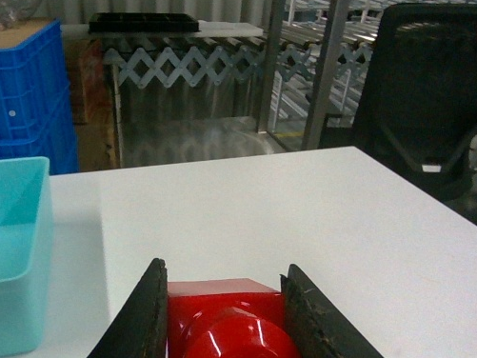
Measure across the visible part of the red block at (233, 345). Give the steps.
Real size ~ 2.7 cm
Endpoints: (167, 345), (295, 345)
Apparent size = 295 - 167 = 128 px
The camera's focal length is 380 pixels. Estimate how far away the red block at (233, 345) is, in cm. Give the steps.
Distance = focal length * real size / apparent size = 380 * 2.7 / 128 = 8.0 cm
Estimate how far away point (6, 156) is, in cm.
68.9
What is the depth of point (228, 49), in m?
1.634
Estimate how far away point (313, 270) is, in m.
0.492
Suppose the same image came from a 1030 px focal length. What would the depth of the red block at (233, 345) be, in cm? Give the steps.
Distance = focal length * real size / apparent size = 1030 * 2.7 / 128 = 21.7 cm
